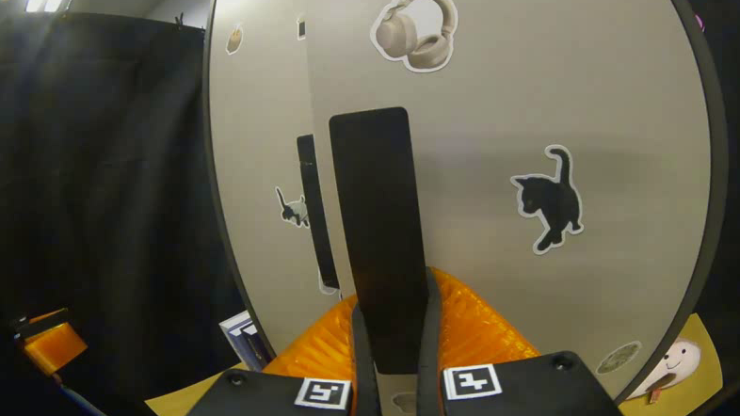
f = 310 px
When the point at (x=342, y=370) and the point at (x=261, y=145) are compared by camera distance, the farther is the point at (x=261, y=145).
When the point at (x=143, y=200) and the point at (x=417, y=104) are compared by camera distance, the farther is the point at (x=143, y=200).
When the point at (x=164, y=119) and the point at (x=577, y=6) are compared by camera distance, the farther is the point at (x=164, y=119).
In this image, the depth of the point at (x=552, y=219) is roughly 12.7 cm.
